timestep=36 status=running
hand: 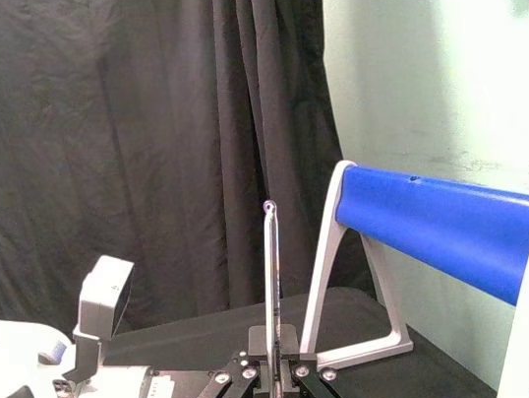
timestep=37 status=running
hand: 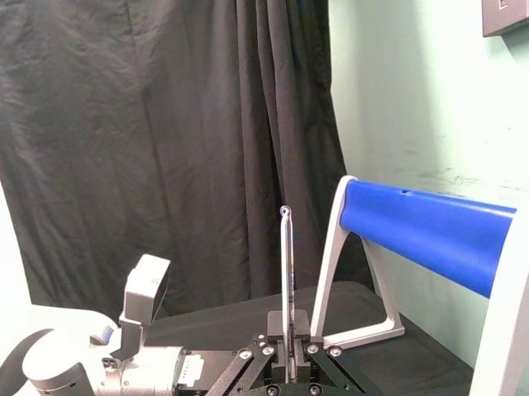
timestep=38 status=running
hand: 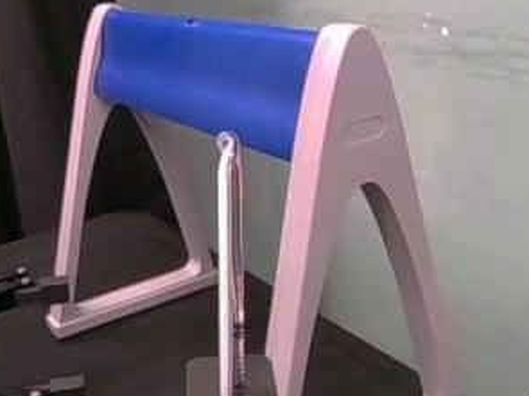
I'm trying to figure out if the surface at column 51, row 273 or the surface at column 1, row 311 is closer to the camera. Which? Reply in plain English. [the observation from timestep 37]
That would be the surface at column 1, row 311.

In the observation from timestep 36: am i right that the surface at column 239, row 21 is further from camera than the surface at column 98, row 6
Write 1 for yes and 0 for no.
0

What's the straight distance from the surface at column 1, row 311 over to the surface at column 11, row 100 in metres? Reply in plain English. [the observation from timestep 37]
The distance is about 1.208 meters.

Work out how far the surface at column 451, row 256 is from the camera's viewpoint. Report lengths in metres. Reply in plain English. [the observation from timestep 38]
About 0.854 meters from the camera.

